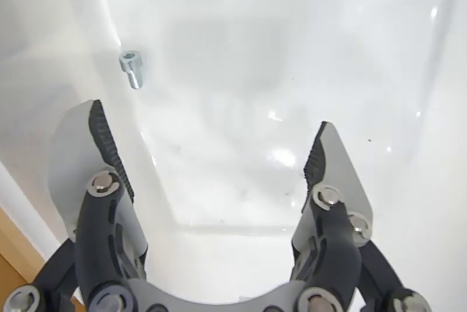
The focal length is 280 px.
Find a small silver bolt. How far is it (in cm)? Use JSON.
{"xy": [132, 68], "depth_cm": 16.5}
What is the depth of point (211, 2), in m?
0.144
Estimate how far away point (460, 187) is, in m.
0.183
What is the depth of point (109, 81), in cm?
17.9
